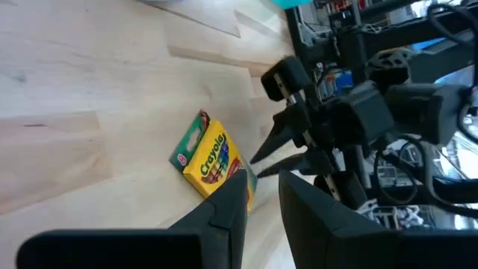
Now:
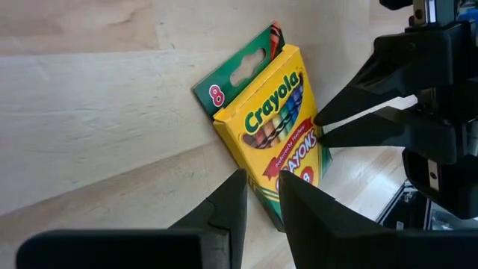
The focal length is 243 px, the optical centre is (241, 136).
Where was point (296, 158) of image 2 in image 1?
hidden
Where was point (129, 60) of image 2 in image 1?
[95, 188]
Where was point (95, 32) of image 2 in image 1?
[74, 178]
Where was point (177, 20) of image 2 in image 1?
[122, 156]
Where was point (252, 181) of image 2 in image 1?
hidden
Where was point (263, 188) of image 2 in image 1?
hidden
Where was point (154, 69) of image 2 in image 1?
[110, 189]
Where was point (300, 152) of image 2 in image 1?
hidden
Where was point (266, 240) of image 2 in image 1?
out of view
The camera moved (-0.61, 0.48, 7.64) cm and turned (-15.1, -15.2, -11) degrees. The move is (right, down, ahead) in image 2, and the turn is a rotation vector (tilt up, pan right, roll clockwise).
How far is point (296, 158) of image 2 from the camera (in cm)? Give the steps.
Match in image 1: hidden, so can't triangulate
Estimated depth ≈ 15.6 cm
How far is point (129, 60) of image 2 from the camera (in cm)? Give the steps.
Match in image 1: (95, 188)
Lens distortion: small
Without the rotation = (95, 188) rotated by (15.1, 15.2, 11) degrees = (172, 101)
Disparity in x = 172 - 129 = 43 px
Pixels from centre = 172 - 241 = -69 px
Depth = (focal length × move right - pixels from centre × move ahead) / disparity = (243 × (-0.61) - (-69) × 7.64) / 43 = (-148.23 - (-527.16)) / 43 = 378.93 / 43 = 8.8 cm
